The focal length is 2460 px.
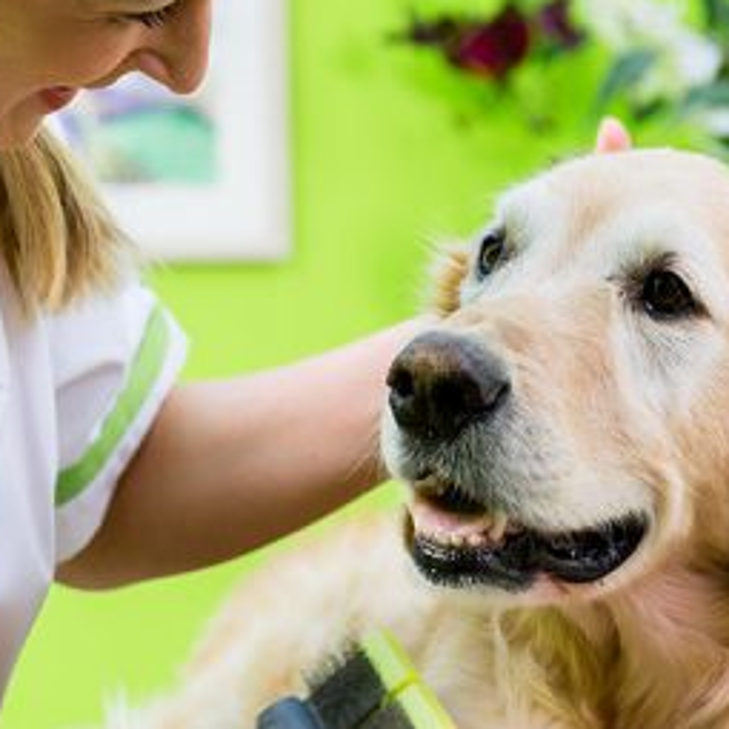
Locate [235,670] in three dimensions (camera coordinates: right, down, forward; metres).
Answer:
(-0.09, 0.22, 1.80)

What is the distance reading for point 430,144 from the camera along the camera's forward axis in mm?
3363

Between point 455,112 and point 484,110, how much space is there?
0.04m

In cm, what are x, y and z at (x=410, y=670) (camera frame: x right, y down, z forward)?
(2, 16, 130)

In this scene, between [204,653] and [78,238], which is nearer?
[78,238]

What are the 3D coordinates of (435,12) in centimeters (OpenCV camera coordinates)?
(10, -47, 336)

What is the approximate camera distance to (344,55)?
11.0ft

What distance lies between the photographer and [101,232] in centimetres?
160

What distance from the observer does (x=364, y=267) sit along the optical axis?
336cm

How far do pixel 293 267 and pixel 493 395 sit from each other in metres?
2.05

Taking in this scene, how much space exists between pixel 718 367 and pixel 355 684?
0.28 metres

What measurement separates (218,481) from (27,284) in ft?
0.76

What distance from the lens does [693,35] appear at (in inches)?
120

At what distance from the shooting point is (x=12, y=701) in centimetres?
330

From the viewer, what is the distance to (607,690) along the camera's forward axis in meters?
1.37

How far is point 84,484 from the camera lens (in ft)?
5.41

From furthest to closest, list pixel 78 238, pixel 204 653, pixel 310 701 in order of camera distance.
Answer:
pixel 204 653, pixel 78 238, pixel 310 701

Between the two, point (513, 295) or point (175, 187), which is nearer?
point (513, 295)

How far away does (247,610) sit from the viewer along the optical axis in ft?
6.17

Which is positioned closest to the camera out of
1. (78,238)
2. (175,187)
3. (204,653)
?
(78,238)

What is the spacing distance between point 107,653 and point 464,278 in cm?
183

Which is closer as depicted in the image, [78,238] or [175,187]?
[78,238]

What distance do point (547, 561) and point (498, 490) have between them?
5cm
